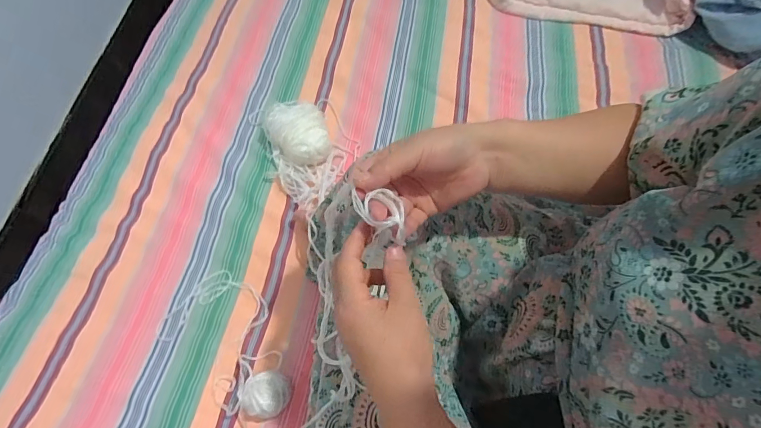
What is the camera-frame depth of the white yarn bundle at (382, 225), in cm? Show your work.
Edge pixels: (393, 191), (393, 243)
True span across the view ≈ 4.0 cm
Span in the image = 243 − 191 = 52 px
Focal length ≈ 380 px
Depth = focal length × true span / span in the image = 380 × 4.0 / 52 = 29.2 cm
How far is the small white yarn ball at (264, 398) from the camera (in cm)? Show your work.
Edge pixels: (239, 395), (290, 395)
True span across the view ≈ 6.3 cm
Span in the image = 290 − 239 = 51 px
Depth = focal length × true span / span in the image = 380 × 6.3 / 51 = 46.9 cm
